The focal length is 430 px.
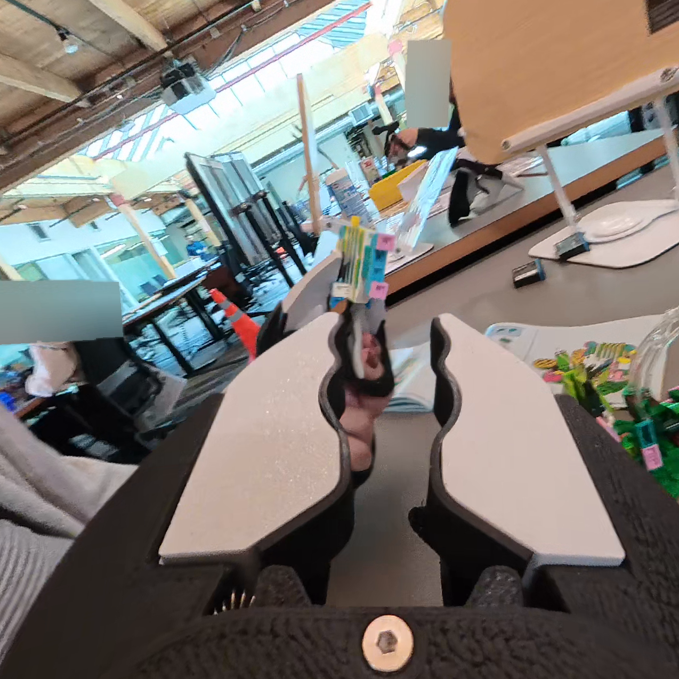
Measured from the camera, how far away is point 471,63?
0.575m

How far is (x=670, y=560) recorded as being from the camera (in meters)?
0.056

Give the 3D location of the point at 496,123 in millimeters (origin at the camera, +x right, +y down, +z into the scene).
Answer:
(219, -296, 571)

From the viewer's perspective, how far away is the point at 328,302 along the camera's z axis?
0.269m

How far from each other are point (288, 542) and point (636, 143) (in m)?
0.917

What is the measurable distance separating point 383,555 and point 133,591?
0.856 feet

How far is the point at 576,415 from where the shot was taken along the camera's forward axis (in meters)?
0.083

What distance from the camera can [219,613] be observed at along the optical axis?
0.060m

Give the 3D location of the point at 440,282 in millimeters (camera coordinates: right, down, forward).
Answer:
(183, -99, 740)

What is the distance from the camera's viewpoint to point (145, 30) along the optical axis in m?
4.910

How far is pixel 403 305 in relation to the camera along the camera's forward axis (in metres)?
0.730

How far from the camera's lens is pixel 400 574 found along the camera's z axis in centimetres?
26.9

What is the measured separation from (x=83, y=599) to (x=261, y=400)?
0.043 meters

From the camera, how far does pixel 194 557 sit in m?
0.066

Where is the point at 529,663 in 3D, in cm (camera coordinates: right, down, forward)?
(2.2, 3.6, 4.5)
